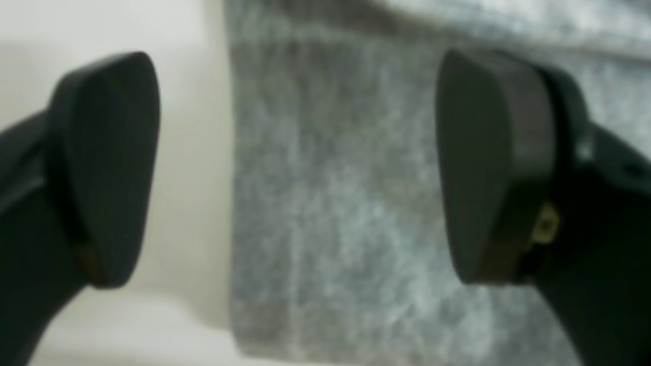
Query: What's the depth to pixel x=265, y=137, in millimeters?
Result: 168
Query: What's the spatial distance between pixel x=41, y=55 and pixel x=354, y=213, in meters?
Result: 0.118
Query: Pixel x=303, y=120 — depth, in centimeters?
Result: 16.3
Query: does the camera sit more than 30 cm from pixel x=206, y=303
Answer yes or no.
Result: no
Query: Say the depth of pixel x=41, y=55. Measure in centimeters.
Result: 18.0
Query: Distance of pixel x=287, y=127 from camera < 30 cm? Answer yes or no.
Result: yes
